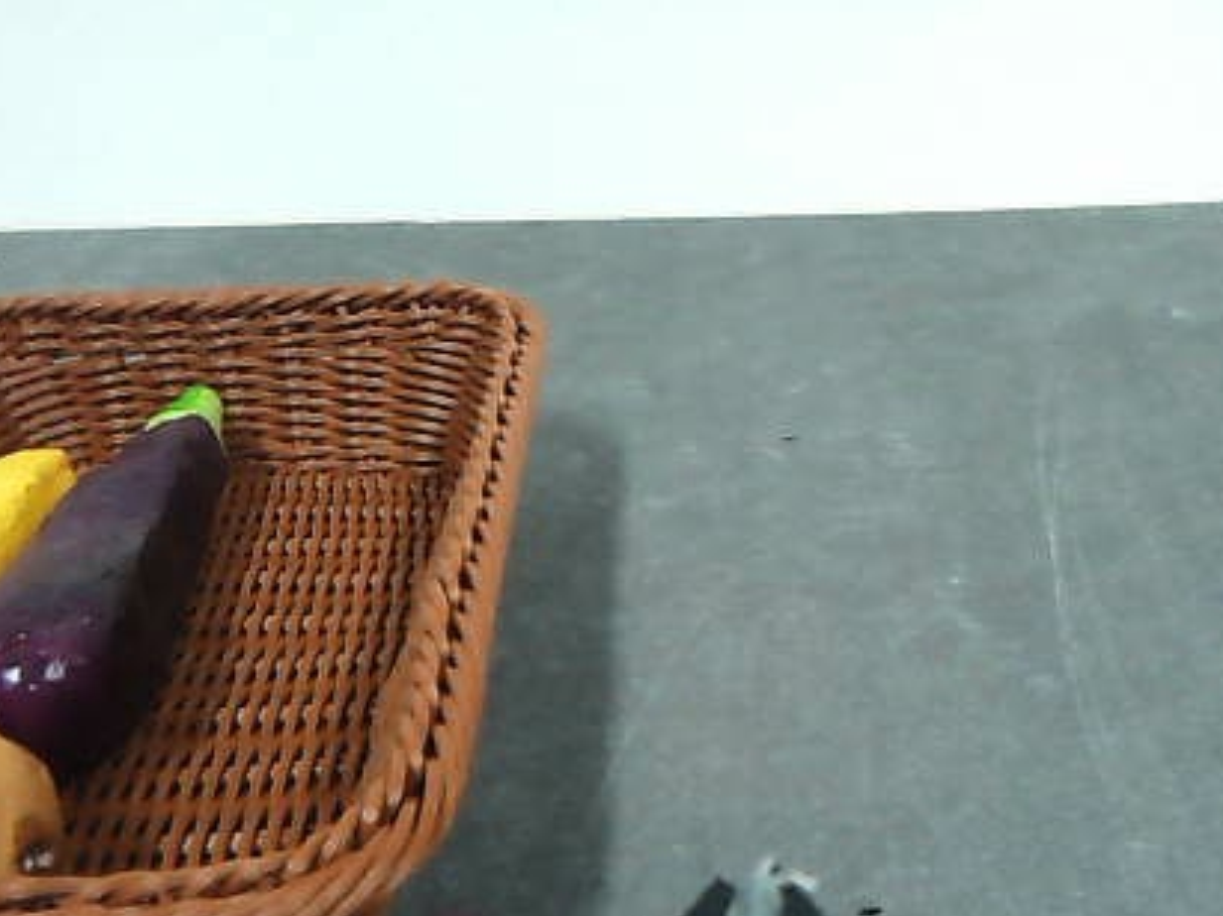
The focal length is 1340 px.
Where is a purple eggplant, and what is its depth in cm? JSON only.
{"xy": [61, 652], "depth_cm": 28.6}
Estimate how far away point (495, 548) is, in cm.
30.3
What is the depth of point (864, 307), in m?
0.602
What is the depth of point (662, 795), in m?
0.326
